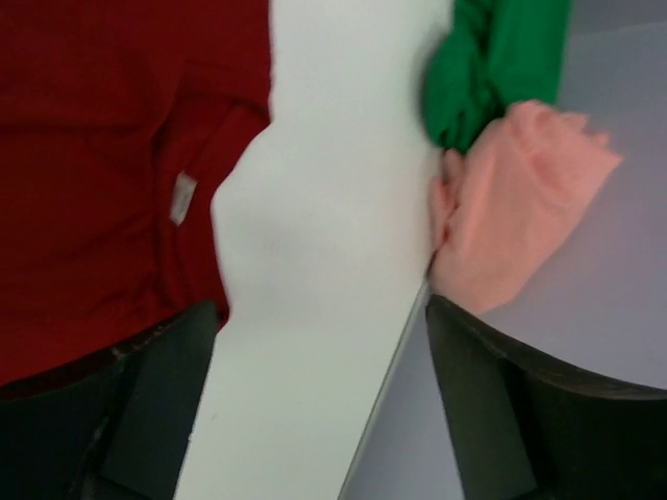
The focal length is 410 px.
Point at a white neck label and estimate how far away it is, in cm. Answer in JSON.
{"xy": [182, 196], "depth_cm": 24.5}
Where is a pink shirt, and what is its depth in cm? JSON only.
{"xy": [521, 208], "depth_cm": 36.0}
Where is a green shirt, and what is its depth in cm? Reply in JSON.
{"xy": [500, 63], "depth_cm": 37.1}
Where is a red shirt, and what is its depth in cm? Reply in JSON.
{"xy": [104, 156], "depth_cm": 22.4}
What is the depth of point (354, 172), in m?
0.348
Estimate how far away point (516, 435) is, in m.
0.079
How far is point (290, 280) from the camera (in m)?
0.334
